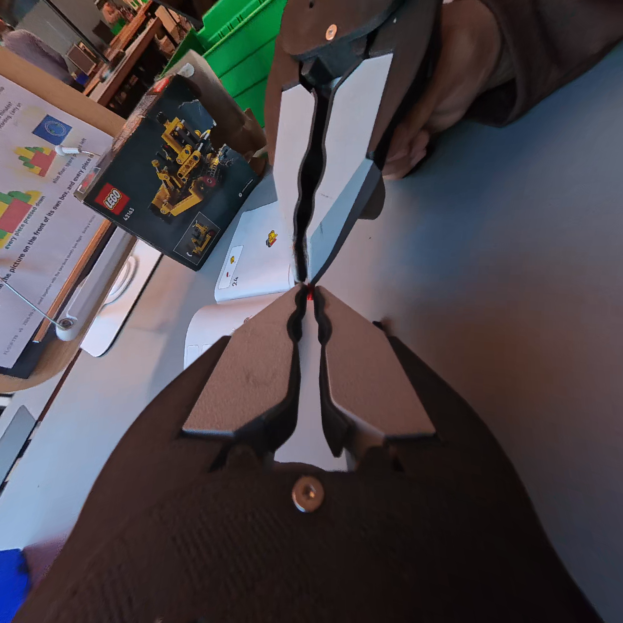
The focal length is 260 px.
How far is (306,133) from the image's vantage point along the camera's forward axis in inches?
5.22

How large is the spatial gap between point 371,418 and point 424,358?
0.325ft

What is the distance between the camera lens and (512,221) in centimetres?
15.9

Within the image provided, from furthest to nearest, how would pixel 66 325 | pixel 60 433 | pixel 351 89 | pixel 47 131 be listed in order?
pixel 60 433, pixel 47 131, pixel 66 325, pixel 351 89

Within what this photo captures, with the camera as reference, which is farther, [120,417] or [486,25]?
[120,417]

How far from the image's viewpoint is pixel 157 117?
0.234 metres

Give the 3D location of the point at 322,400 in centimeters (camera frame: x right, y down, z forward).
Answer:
(0.3, 2.7, 8.0)

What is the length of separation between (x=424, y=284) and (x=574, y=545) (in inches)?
5.15

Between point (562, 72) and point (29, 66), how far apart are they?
508 millimetres

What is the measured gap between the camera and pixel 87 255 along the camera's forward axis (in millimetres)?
290

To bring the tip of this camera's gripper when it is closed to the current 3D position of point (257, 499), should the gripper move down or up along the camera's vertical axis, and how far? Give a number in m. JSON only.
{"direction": "down", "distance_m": 0.050}

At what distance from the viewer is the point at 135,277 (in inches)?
15.54

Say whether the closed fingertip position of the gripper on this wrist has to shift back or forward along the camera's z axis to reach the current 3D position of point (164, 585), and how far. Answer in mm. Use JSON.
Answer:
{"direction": "back", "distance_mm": 113}

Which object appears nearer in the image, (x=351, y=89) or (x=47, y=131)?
(x=351, y=89)

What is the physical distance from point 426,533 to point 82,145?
45.6cm

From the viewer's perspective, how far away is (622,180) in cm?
13.8

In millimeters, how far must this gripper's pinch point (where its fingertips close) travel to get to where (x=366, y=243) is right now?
80

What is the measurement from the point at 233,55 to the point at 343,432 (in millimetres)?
416

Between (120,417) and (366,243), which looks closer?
(366,243)

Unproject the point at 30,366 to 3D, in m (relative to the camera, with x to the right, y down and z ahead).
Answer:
(-0.272, 0.053, 0.253)

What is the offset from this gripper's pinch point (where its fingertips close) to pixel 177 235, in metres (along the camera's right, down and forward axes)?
(-0.146, -0.068, 0.133)

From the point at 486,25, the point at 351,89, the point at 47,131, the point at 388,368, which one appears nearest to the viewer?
the point at 388,368

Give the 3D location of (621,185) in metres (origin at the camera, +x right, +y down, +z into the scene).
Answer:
(0.164, -0.066, 0.138)

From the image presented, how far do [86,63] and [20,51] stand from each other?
402.1cm

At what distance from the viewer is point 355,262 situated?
8.09 inches

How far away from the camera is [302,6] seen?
0.423 feet

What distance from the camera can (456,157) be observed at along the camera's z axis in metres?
0.197
